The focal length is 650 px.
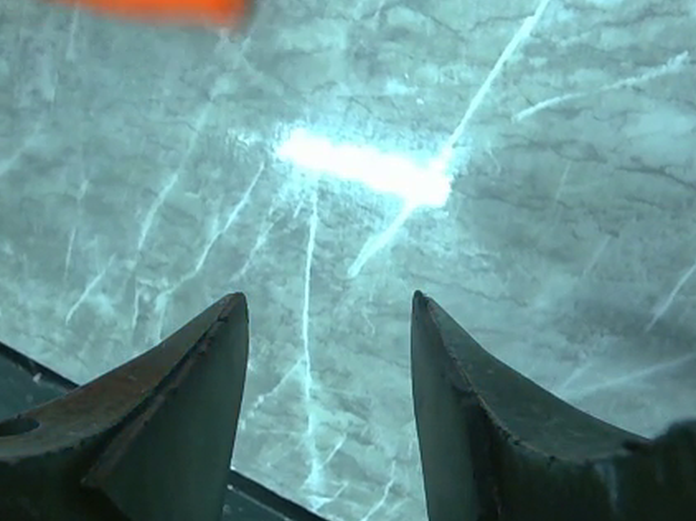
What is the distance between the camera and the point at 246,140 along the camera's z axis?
229 millimetres

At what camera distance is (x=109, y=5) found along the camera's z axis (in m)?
0.22

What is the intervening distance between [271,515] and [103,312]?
0.373 ft

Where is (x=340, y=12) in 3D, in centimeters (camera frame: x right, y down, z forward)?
(-0.2, -7.8, 20.0)

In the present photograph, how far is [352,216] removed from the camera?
0.715 feet

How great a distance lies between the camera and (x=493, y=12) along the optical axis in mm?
179

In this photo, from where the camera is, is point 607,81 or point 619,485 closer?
point 619,485

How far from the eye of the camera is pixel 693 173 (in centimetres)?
16.8

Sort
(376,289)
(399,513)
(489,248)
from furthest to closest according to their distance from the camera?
(399,513)
(376,289)
(489,248)

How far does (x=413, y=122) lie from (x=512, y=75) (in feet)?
0.11

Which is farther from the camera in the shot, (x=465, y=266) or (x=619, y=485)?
(x=465, y=266)

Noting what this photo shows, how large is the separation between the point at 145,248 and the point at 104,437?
20.4cm

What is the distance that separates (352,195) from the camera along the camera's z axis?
21.6 centimetres

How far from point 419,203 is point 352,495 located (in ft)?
0.39

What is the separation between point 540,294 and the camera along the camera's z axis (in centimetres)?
19.6

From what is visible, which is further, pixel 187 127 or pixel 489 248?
pixel 187 127

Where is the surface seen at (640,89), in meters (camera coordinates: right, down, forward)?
(0.077, -0.045, 0.168)

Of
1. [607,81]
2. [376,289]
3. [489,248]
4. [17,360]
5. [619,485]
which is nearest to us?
[619,485]

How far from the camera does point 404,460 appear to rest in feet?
0.77

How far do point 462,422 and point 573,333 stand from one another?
4.98 inches

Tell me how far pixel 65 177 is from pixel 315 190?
12.4 centimetres

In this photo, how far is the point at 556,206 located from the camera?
7.34 inches

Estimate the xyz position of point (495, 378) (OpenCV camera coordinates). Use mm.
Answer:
(21, 17, 95)
